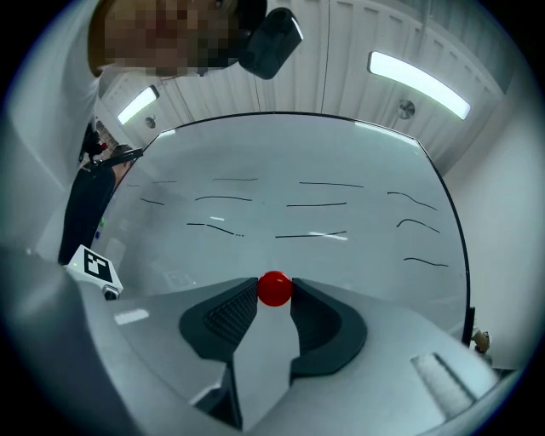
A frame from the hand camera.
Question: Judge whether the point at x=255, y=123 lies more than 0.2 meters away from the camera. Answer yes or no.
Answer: Yes.

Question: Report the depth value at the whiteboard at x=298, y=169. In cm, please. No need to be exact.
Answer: Looks like 24 centimeters.

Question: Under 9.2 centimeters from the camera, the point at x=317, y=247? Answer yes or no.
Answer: No.

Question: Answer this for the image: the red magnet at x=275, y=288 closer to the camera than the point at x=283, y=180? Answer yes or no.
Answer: Yes.

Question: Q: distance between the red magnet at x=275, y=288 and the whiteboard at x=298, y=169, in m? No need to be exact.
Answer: I get 0.21 meters.

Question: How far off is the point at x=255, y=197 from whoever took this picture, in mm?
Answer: Roughly 212 millimeters from the viewpoint.

